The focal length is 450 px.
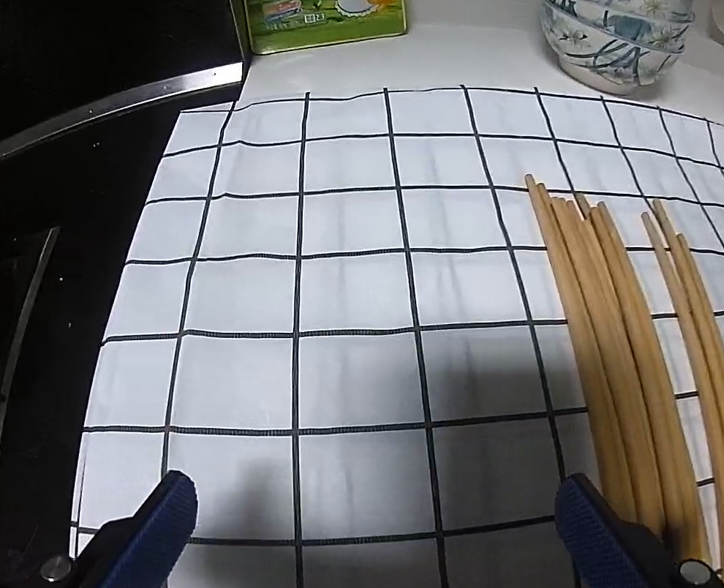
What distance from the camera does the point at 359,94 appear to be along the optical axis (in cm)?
25.1

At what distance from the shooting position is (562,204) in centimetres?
20.7

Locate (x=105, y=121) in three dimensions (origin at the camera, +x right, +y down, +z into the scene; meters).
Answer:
(-0.201, -0.142, 0.295)

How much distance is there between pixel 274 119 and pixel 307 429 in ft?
0.579

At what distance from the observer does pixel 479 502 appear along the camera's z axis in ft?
0.443

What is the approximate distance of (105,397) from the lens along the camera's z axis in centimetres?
15.2

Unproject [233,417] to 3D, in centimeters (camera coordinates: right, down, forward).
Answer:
(-4.6, 4.4, 15.2)

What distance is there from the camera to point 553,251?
19.0 cm

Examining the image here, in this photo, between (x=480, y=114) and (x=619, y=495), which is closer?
(x=619, y=495)

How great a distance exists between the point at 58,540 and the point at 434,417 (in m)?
0.161

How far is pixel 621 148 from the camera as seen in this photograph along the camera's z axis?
0.232 meters

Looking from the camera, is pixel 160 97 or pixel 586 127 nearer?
pixel 586 127

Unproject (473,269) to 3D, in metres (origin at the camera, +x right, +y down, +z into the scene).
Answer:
(0.048, -0.011, 0.188)

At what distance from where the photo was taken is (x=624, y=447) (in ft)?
0.463

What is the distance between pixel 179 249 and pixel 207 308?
0.037 metres

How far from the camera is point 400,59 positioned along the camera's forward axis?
1.002ft

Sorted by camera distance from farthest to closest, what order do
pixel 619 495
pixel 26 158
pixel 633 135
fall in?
1. pixel 26 158
2. pixel 633 135
3. pixel 619 495

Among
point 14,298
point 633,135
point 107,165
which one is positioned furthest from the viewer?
point 107,165

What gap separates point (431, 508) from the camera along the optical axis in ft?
0.442

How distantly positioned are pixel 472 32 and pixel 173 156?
0.895 ft

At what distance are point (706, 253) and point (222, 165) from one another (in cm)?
26.4

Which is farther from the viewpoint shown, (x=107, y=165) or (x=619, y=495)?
(x=107, y=165)

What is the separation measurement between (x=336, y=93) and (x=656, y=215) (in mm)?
198
